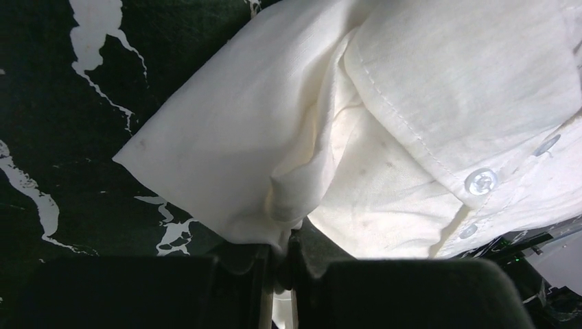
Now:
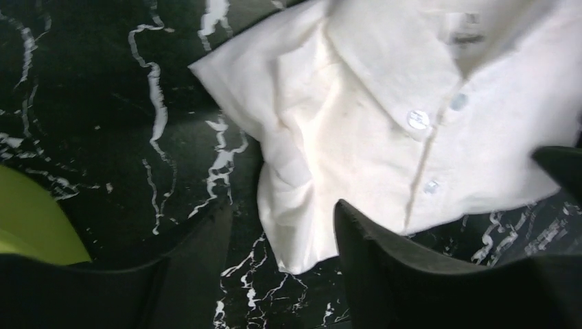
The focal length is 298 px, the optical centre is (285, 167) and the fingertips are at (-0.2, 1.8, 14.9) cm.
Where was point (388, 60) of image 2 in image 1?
[464, 124]
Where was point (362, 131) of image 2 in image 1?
[385, 189]
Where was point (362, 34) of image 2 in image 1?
[423, 83]
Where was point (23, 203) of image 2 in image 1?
out of view
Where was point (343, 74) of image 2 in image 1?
[366, 120]
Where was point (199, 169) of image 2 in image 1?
[140, 249]
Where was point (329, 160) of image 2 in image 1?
[332, 214]
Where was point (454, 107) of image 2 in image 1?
[537, 153]
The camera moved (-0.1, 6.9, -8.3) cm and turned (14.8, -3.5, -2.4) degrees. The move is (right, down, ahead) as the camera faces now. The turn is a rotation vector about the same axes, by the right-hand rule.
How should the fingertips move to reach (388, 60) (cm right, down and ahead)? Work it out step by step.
Match in image 1: (464, 124)
Lens distortion: small
Without the rotation = (464, 124) rotated by (-14.8, 3.5, 2.4) degrees = (490, 210)
Parallax in y = 210 - 60 = 150 px
Pixels from centre = 210 - 167 = 43 px
Depth = (focal length × move down - pixels from centre × move ahead) / parallax = (298 × 6.9 - 43 × (-8.3)) / 150 = (2056.2 - (-356.9)) / 150 = 2413.1 / 150 = 16.1 cm
Right of the camera = (x - centre x) × depth / focal length = (388 - 285) × 16.1 / 298 = 5.6 cm
Down from the camera = (y - centre y) × depth / focal length = (60 - 167) × 16.1 / 298 = -5.8 cm
From the fingertips = (right, down, depth) - fingertips = (5.6, -5.8, 16.1) - (-0.2, 1.8, 14.9) = (5.8, -7.6, 1.2) cm
Between the fingers? no
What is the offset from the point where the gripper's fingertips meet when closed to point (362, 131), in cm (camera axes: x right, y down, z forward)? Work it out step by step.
Match in image 1: (385, 189)
Lens distortion: small
Without the rotation = (385, 189) rotated by (-14.8, 3.5, 2.4) degrees = (409, 276)
Parallax in y = 276 - 131 = 145 px
Pixels from centre = 276 - 167 = 109 px
Depth = (focal length × move down - pixels from centre × move ahead) / parallax = (298 × 6.9 - 109 × (-8.3)) / 145 = (2056.2 - (-904.7)) / 145 = 2960.9 / 145 = 20.4 cm
Right of the camera = (x - centre x) × depth / focal length = (362 - 285) × 20.4 / 298 = 5.3 cm
Down from the camera = (y - centre y) × depth / focal length = (131 - 167) × 20.4 / 298 = -2.5 cm
From the fingertips = (right, down, depth) - fingertips = (5.3, -2.5, 20.4) - (-0.2, 1.8, 14.9) = (5.5, -4.3, 5.5) cm
Between the fingers? no
